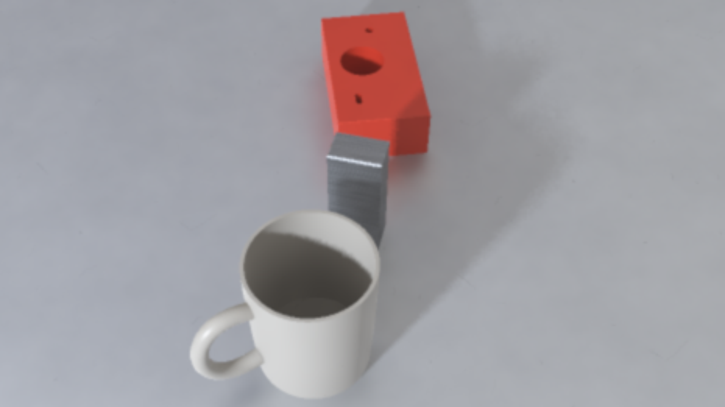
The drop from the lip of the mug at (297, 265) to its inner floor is 78 mm.
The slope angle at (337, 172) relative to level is 90 degrees.
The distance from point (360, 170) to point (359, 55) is 164 mm.
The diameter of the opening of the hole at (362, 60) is 32 mm.
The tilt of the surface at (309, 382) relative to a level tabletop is 87 degrees.
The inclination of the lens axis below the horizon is 49 degrees.
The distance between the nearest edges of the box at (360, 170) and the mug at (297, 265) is 44 mm.
